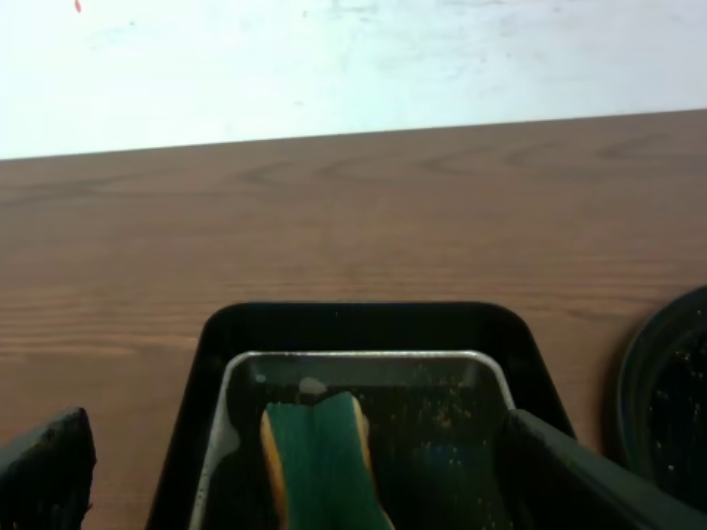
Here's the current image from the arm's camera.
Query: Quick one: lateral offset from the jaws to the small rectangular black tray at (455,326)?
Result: 9.9 cm right
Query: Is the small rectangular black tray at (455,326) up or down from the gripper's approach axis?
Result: down
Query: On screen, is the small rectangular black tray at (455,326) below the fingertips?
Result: no
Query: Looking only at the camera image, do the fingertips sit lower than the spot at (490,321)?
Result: yes
